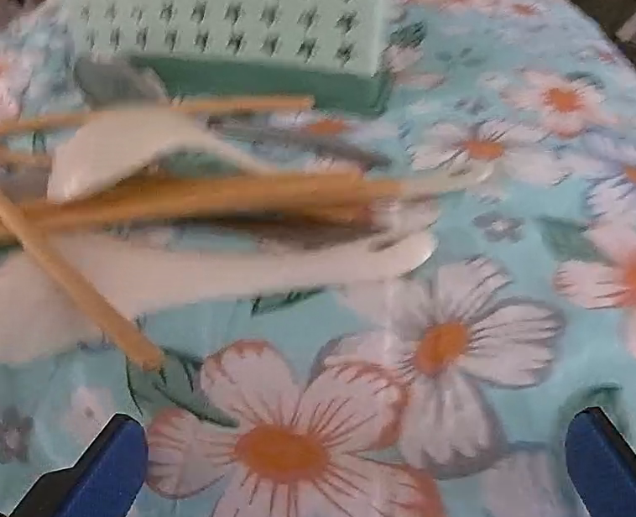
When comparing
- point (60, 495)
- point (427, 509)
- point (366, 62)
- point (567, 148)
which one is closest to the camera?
point (60, 495)

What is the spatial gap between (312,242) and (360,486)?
0.286ft

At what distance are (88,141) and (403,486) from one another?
0.165 metres

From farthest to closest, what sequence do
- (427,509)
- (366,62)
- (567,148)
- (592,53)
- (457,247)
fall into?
1. (592,53)
2. (366,62)
3. (567,148)
4. (457,247)
5. (427,509)

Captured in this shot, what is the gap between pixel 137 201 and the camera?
17.5 centimetres

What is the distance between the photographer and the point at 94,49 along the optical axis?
264 millimetres

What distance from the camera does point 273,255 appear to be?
17.2 cm

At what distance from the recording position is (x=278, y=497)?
112 millimetres

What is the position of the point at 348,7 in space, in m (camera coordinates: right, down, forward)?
(0.013, -0.114, 0.216)

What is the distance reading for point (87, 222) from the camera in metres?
0.174

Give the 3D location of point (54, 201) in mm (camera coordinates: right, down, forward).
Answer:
(-101, -22, 179)

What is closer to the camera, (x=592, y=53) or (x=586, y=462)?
(x=586, y=462)

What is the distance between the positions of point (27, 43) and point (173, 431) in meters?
0.325

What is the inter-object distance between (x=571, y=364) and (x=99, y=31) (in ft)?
0.920

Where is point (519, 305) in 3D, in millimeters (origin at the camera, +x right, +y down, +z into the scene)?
(64, 15, 154)

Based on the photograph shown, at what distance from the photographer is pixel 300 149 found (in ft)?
0.718

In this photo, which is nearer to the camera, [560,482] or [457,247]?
[560,482]

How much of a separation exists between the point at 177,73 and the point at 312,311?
17.4 cm

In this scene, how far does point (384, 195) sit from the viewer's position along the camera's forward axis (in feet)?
0.632

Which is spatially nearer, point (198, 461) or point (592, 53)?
point (198, 461)

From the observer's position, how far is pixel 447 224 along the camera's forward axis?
0.182 m

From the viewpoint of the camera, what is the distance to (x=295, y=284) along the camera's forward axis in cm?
16.3
